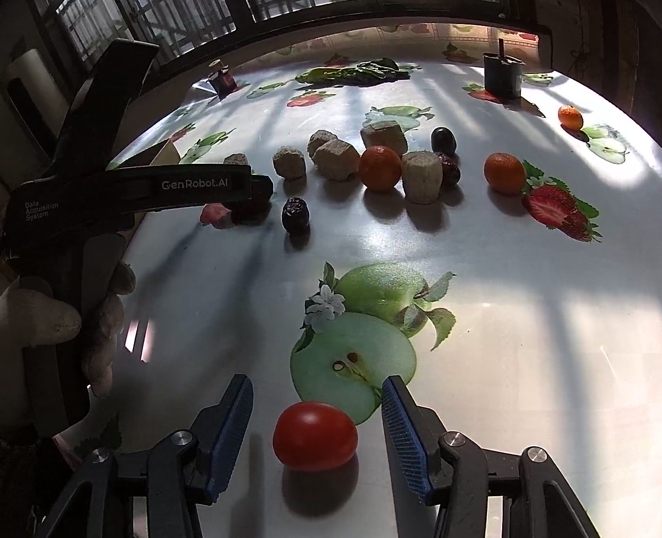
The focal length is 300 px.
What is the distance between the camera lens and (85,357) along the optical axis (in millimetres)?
109

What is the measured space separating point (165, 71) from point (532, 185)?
1.879 m

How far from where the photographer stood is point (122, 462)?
53 millimetres

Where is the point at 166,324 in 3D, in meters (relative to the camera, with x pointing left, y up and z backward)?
(0.110, -0.035, -0.173)

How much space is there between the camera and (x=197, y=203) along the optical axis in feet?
0.413

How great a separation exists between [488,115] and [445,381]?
309 millimetres

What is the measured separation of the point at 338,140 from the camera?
21.5 cm

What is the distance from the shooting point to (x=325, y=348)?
0.461 ft

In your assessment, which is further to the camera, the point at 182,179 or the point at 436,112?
the point at 436,112

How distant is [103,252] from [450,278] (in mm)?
174

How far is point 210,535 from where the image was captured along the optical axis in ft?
0.281

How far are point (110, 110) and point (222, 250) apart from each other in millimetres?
133

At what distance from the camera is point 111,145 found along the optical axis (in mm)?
96

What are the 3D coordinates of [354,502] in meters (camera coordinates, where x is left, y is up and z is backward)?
(-0.011, -0.093, -0.091)

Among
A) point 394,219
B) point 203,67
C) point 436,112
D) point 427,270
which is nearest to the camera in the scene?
point 427,270

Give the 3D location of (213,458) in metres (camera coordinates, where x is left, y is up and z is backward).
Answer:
(0.030, -0.049, -0.061)

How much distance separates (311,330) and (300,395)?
0.035 meters

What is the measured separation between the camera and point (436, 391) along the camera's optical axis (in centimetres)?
11.5

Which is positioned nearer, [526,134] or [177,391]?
[177,391]

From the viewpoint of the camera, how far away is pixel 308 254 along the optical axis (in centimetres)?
18.3

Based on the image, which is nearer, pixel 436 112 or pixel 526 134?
pixel 526 134

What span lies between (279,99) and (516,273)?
17.78 inches

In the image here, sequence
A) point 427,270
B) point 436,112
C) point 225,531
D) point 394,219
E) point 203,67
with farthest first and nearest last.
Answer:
1. point 203,67
2. point 436,112
3. point 394,219
4. point 427,270
5. point 225,531
